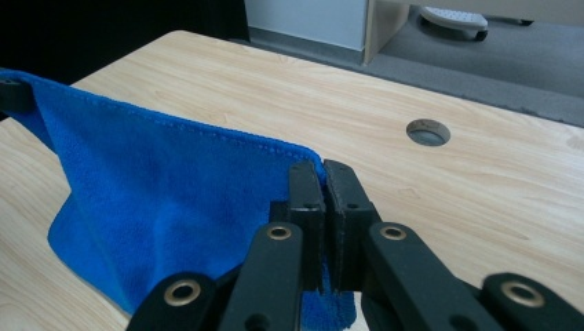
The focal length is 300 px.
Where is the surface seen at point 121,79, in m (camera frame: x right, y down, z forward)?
(-0.290, -0.147, 0.509)

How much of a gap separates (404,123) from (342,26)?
1321 mm

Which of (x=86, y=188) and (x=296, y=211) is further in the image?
(x=86, y=188)

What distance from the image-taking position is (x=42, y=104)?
0.673 ft

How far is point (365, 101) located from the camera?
0.407 meters

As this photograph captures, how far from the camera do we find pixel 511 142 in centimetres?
33.4

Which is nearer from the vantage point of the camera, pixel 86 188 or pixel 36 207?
pixel 86 188

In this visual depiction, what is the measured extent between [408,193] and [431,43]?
5.475 ft

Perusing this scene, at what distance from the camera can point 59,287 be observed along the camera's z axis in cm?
26.3

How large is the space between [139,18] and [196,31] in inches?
13.00

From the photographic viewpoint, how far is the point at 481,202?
0.285 meters

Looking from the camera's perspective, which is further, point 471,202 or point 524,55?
point 524,55

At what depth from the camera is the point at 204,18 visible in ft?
5.178

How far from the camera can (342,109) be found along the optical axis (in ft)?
1.309

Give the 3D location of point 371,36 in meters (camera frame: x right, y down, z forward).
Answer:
(0.398, -0.641, 1.488)

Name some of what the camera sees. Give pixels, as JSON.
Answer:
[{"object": "stitched hem", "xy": [227, 138]}]

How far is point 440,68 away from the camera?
148.5 cm

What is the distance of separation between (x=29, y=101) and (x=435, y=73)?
1.586 m
